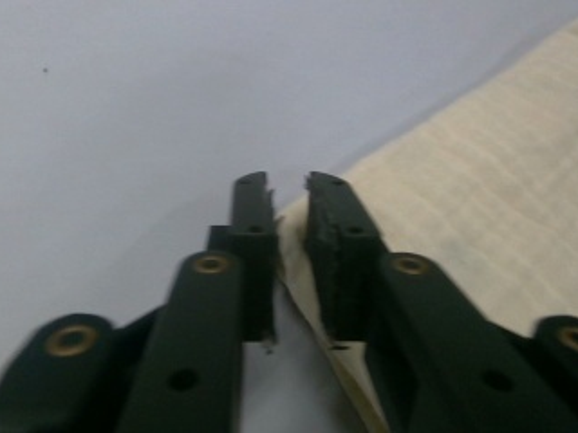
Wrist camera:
What distance separates the surface at (358, 62) from the camera?
Answer: 0.151 m
Which one's further back, the surface at (33, 132) or the surface at (340, 327)?
Answer: the surface at (33, 132)
what is distance of the surface at (136, 289) to the camera
Answer: 0.109 m
I'm trying to tell which is farther from the camera, the surface at (42, 280) or the surface at (353, 65).
Answer: the surface at (353, 65)
Estimate how far from the lens the surface at (412, 85) is.
Answer: 0.148 m
how far apart the surface at (353, 65) and the surface at (412, 85)
Answer: 0.023 m
